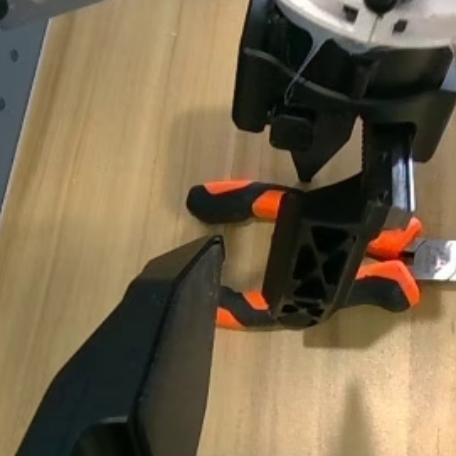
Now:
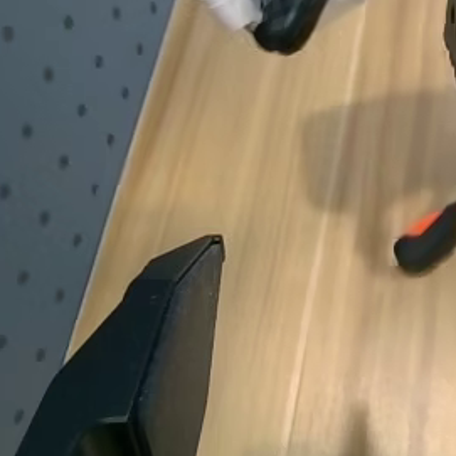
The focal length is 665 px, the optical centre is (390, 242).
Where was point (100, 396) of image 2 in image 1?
on the gripper
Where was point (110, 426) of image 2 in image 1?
on the gripper
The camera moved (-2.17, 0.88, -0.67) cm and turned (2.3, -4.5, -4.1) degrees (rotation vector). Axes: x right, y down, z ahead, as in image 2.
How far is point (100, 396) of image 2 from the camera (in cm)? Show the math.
In image 1: it moves with the camera, so can't triangulate
Depth by eye ~ 8.1 cm
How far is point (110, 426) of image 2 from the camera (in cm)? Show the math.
In image 1: it moves with the camera, so can't triangulate
Depth by eye ~ 7.8 cm
